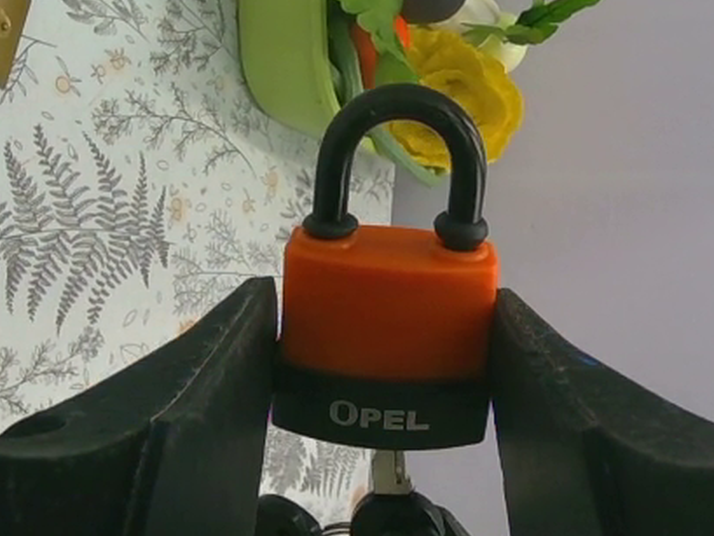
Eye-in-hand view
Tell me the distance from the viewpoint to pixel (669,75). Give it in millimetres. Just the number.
700
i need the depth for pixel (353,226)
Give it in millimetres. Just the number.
133
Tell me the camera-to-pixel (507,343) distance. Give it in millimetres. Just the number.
118
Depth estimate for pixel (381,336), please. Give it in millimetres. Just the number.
131
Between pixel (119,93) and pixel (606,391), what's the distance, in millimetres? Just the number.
347
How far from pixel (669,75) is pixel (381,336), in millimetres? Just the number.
692
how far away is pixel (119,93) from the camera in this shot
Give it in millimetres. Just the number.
374
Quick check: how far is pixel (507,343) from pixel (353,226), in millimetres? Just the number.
37
